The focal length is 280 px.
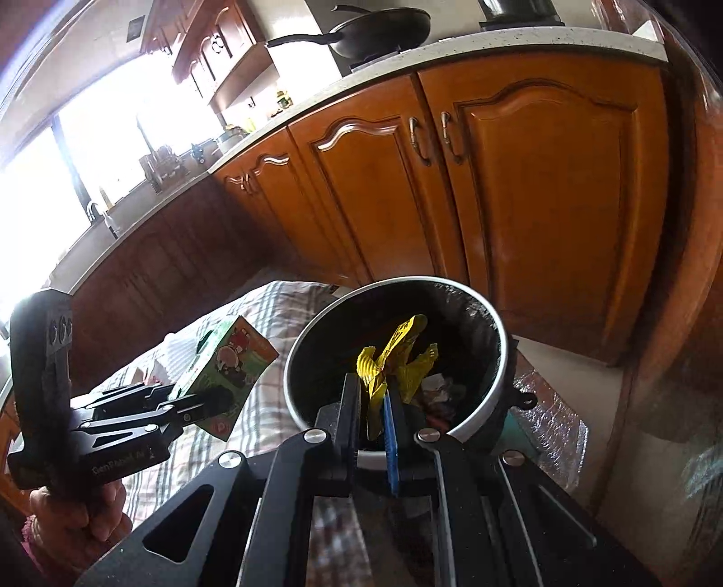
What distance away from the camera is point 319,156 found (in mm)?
707

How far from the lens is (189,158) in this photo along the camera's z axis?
1403mm

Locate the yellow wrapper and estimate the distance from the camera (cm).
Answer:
[398, 357], 14.7 cm

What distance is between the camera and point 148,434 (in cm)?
9.4

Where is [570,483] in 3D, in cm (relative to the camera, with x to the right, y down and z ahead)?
(32.2, 27.3, 28.1)

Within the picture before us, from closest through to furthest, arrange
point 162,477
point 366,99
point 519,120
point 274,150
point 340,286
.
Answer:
point 162,477
point 519,120
point 366,99
point 274,150
point 340,286

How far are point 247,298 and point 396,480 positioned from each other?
1.511 feet

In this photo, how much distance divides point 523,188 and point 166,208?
160.8 centimetres

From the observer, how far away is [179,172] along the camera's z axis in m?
1.389

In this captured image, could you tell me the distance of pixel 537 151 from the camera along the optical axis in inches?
13.97

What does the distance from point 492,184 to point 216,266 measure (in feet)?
5.003

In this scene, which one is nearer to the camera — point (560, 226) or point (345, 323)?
point (345, 323)

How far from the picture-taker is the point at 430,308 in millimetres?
310

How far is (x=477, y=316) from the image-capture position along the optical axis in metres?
0.257

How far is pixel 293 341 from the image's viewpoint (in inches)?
13.58

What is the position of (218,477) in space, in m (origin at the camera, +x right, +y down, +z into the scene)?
(-0.038, 0.043, 0.055)

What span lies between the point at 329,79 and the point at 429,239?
746 millimetres

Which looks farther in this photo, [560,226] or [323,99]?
[323,99]
